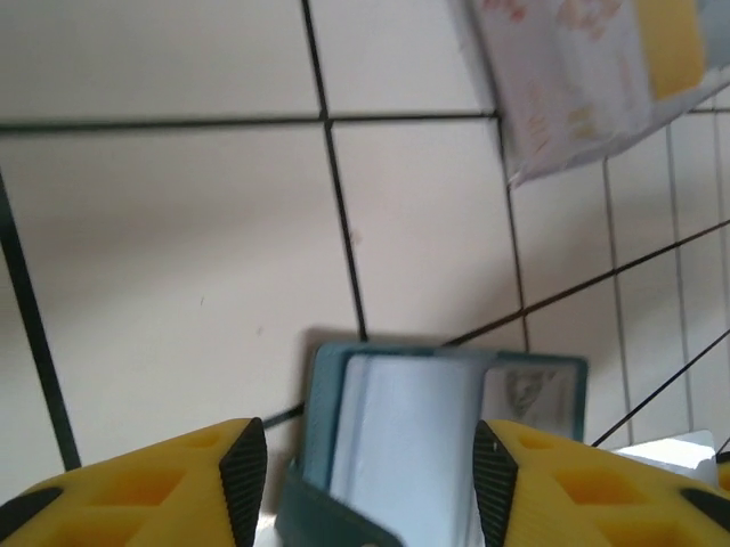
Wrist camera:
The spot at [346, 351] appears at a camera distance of 0.16 meters.
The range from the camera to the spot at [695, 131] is 0.36 meters.
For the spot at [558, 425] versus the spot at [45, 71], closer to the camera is the spot at [45, 71].
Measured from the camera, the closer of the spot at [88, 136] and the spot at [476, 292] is the spot at [88, 136].
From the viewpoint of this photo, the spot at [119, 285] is 0.13 meters away.
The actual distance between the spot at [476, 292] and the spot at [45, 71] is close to 0.18 meters.
